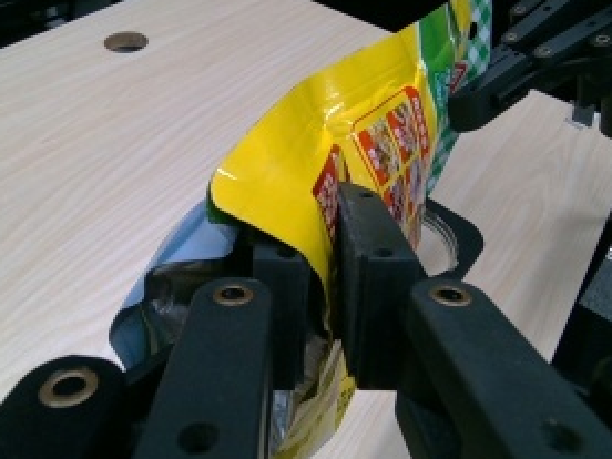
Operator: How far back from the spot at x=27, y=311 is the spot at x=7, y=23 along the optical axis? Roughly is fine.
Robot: approximately 0.73 m
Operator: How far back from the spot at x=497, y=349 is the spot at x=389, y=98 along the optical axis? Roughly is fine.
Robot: approximately 0.10 m
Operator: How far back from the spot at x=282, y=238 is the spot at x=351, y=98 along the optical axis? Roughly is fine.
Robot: approximately 0.05 m
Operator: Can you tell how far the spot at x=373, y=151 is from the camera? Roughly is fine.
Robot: approximately 0.14 m
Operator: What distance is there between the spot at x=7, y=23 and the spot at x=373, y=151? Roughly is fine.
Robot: approximately 1.21 m
